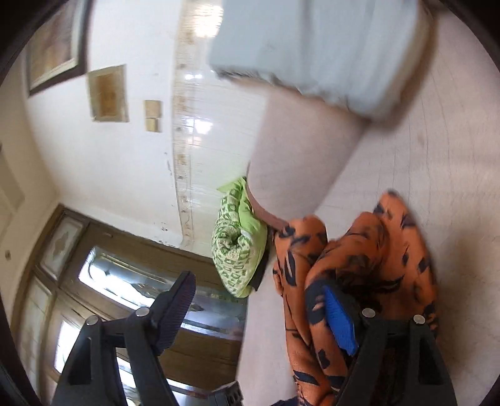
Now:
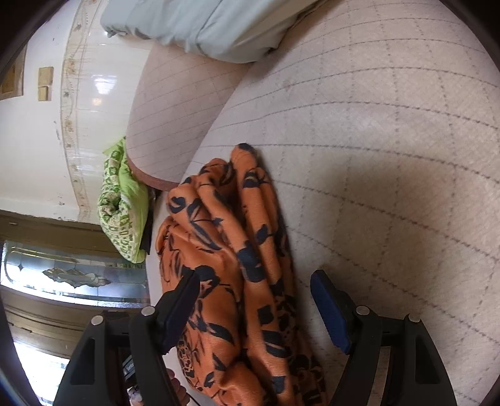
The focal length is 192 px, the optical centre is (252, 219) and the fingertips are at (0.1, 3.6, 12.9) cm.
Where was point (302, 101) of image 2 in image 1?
[439, 154]
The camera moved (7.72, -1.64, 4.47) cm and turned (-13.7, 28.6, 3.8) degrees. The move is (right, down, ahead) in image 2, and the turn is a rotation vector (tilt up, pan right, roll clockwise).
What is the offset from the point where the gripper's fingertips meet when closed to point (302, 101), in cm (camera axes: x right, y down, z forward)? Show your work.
In image 1: (439, 154)
Lens distortion: too large to triangulate
Depth by eye: about 14.7 cm
Right of the camera: about 4.5 cm
Down from the camera: about -10.7 cm
From the fingertips = (right, down, depth) - fingertips = (4.5, -10.7, 14.7) - (0.1, 3.6, 12.9) = (4.4, -14.3, 1.8) cm
Between the fingers? no
